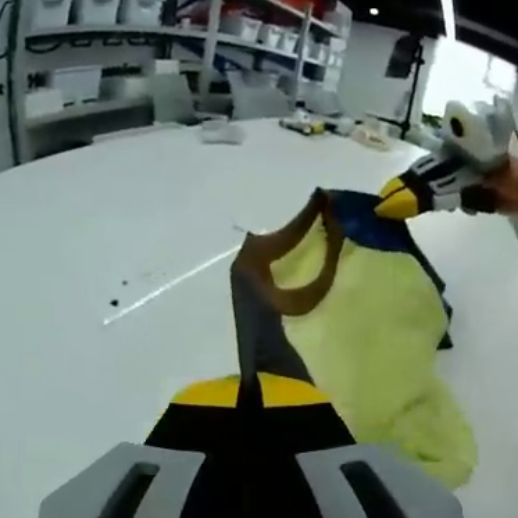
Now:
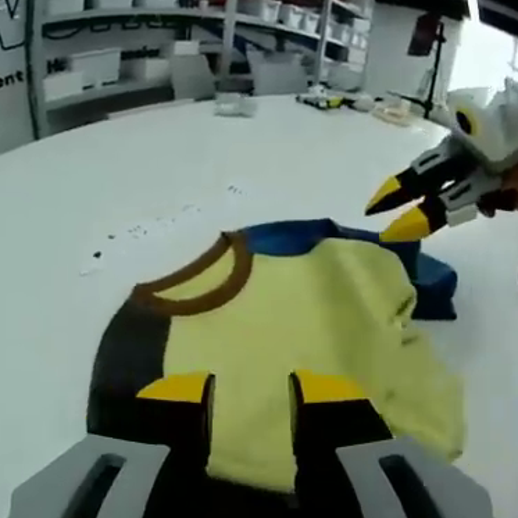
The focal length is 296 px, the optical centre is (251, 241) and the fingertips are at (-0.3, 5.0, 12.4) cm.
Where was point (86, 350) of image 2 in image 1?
[117, 399]
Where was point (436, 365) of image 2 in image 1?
[441, 393]
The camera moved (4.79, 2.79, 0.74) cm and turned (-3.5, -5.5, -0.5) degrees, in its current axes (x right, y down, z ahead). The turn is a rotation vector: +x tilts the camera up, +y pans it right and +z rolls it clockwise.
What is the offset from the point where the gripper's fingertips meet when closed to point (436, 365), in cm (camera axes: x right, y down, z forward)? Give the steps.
Same point in image 1: (441, 393)
Lens distortion: too large to triangulate
Depth ≈ 19.2 cm
Right of the camera ≈ 15.2 cm
Down from the camera ≈ 10.3 cm
From the fingertips = (right, down, depth) - fingertips = (15.2, 10.3, 19.2) - (-0.3, 5.0, 12.4) = (15.5, 5.3, 6.8) cm
Between the fingers? no
